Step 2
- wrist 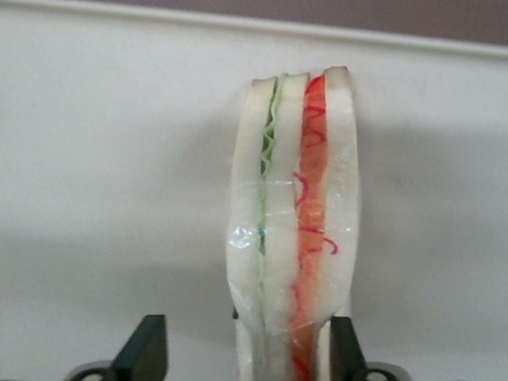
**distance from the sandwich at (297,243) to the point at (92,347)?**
About 162 mm.

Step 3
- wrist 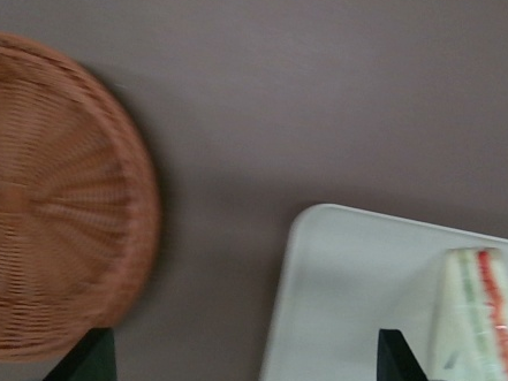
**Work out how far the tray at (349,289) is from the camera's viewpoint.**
About 427 mm.

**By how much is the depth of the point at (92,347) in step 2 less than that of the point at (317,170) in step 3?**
158 mm.

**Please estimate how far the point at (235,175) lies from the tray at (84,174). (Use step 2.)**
About 99 mm.

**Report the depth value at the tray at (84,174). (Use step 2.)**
About 227 mm.

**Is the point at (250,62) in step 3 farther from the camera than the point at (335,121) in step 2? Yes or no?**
Yes.

